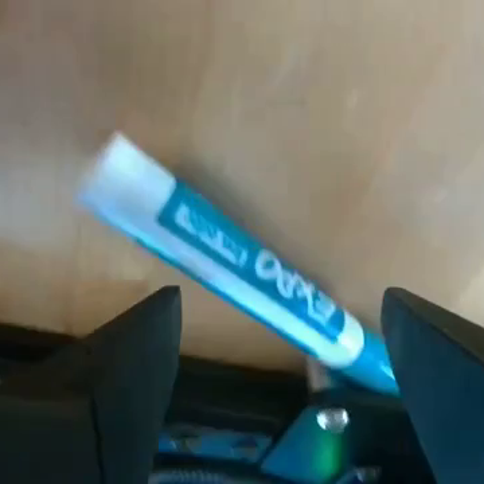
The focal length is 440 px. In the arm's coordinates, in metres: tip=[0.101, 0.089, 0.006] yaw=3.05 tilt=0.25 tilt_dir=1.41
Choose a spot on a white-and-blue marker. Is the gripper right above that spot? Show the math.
White-and-blue marker: at (223, 269)
Going straight down, the gripper lands at: (283, 293)
Gap right in the image ≈ -0.015 m
Gap up in the image ≈ 0.010 m
Image right, in the arm's axes = (cos(yaw), sin(yaw)) = (cos(3.05), sin(3.05)) = (-0.996, 0.091)
Image up, in the arm's axes = (-sin(yaw), cos(yaw)) = (-0.091, -0.996)
Move = gap right * image right + gap up * image up = -0.015 * (-0.996, 0.091) + 0.010 * (-0.091, -0.996) = (0.014, -0.011) m
New position = tip + move = (0.101, 0.089) + (0.014, -0.011) = (0.115, 0.078) m
Length of the move = sqrt(0.014^2 + (-0.011)^2) = 0.018 m
Lined up (within 0.02 m)? 0.018 < 0.02, so yes
